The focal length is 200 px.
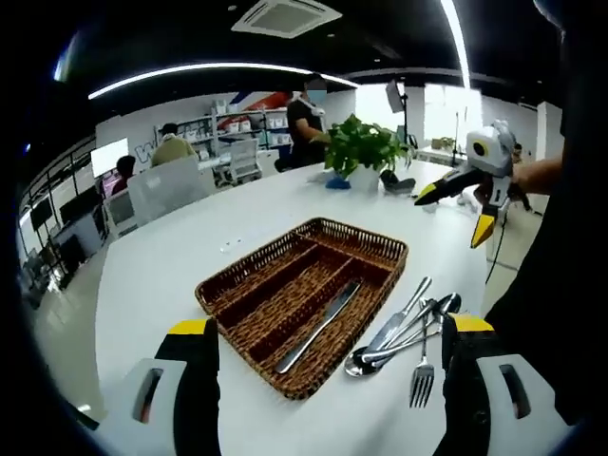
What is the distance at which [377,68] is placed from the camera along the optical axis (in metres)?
3.234

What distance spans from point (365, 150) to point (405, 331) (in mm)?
629

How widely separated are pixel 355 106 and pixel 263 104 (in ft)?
7.774

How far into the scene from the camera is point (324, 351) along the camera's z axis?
0.247 m

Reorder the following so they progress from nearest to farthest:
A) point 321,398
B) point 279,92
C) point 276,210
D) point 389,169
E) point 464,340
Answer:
point 464,340 → point 321,398 → point 276,210 → point 389,169 → point 279,92

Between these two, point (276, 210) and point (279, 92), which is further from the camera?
point (279, 92)

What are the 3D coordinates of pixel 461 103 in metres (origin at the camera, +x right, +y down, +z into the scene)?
(2.992, -2.812, 2.846)

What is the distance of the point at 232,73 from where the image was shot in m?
2.909

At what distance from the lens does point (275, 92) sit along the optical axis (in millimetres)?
3969

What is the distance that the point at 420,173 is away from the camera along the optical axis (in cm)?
120.0

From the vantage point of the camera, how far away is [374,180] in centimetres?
81.2

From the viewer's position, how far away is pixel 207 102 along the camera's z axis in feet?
10.092

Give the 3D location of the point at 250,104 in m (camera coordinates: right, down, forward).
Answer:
(-1.678, -2.981, 3.740)

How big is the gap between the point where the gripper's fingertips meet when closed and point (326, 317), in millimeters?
192

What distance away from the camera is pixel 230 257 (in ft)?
1.490

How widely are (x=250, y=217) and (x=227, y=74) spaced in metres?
4.314

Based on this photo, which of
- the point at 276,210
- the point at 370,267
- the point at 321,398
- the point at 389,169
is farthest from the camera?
the point at 389,169

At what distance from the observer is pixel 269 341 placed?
0.770 feet

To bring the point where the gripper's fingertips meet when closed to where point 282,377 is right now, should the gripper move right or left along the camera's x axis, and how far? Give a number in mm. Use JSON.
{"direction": "left", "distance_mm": 50}

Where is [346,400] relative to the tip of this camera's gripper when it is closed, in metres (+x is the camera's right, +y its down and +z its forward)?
(0.032, 0.154, 0.057)

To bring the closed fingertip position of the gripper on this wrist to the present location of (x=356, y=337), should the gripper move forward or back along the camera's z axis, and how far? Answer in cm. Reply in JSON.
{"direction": "forward", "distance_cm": 12.7}

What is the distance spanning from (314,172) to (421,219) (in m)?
0.793

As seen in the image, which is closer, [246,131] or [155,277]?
[155,277]

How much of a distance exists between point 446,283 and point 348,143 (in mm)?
597

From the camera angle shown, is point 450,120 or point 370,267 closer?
point 370,267

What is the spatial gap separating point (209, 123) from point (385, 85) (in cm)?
418.6

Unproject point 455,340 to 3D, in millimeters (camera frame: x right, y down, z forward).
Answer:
(62, 50, 68)
